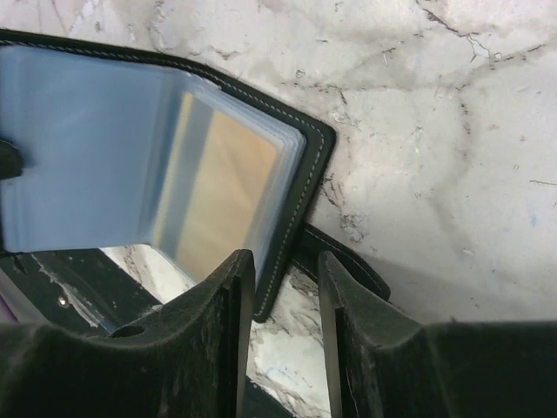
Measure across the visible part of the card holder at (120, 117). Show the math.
Real size ≈ 9.6 cm
Opposite edges: (116, 245), (159, 54)
Size in pixels = √((159 - 116)² + (245 - 54)²) = 196 px
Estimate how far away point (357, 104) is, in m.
0.14
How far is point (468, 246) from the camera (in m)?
0.13
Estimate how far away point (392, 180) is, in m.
0.14
